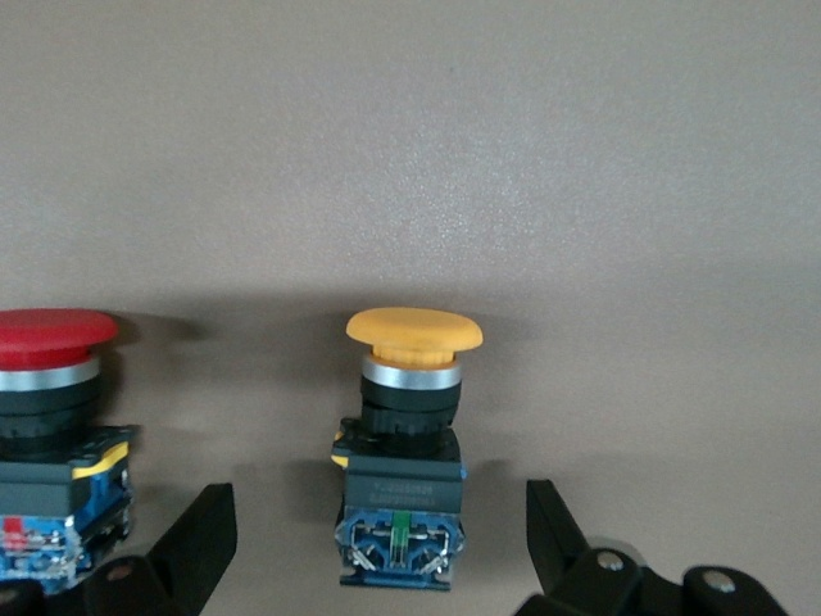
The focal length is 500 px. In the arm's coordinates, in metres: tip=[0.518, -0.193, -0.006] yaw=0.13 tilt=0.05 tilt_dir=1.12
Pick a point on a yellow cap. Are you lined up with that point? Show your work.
Yellow cap: at (417, 339)
Going straight down, the gripper lands at: (380, 490)
Gap right in the image ≈ 0.012 m
Gap up in the image ≈ 0.053 m
Image right, in the arm's axes = (cos(yaw), sin(yaw)) = (cos(0.13), sin(0.13)) = (0.992, 0.130)
Image up, in the arm's axes = (-sin(yaw), cos(yaw)) = (-0.130, 0.992)
Move = gap right × image right + gap up × image up = 0.012 × (0.992, 0.130) + 0.053 × (-0.130, 0.992) = (0.005, 0.054) m
Target = tip + move = (0.518, -0.193) + (0.005, 0.054) = (0.523, -0.139) m
Distance to move = √(0.005² + 0.054²) = 0.054 m
Lined up (within 0.02 m)? 0.054 ≥ 0.02, so no
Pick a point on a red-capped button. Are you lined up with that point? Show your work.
Red-capped button: at (41, 339)
Going straight down, the gripper lands at: (380, 490)
Gap right in the image ≈ -0.091 m
Gap up in the image ≈ 0.055 m
Image right, in the arm's axes = (cos(yaw), sin(yaw)) = (cos(0.13), sin(0.13)) = (0.992, 0.130)
Image up, in the arm's axes = (-sin(yaw), cos(yaw)) = (-0.130, 0.992)
Move = gap right × image right + gap up × image up = -0.091 × (0.992, 0.130) + 0.055 × (-0.130, 0.992) = (-0.097, 0.043) m
Target = tip + move = (0.518, -0.193) + (-0.097, 0.043) = (0.421, -0.150) m
Distance to move = √((-0.097)² + 0.043²) = 0.106 m
Lined up (within 0.02 m)? 0.106 ≥ 0.02, so no
